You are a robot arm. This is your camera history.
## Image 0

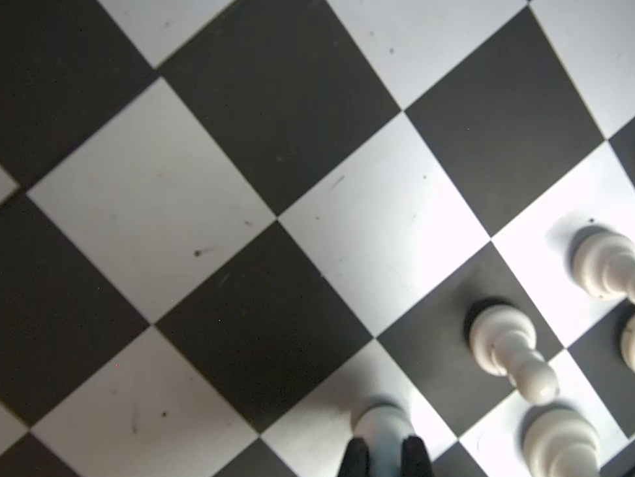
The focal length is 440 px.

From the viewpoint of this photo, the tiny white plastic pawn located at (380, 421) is 4.1 in away.
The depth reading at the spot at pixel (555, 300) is 4.1 in.
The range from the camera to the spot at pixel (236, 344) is 4.2 in.
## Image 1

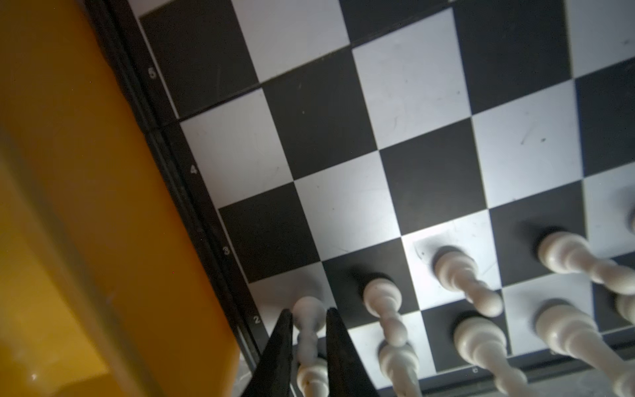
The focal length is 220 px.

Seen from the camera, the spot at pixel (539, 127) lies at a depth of 3.3 in.
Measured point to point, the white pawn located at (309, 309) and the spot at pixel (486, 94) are 4.1 in apart.
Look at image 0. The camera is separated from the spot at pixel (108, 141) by 3.8 in.
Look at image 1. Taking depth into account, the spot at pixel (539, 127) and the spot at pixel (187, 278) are 5.8 in apart.
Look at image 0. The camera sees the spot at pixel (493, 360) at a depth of 3.9 in.
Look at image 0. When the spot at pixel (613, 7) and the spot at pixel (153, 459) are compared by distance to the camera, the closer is the spot at pixel (613, 7).
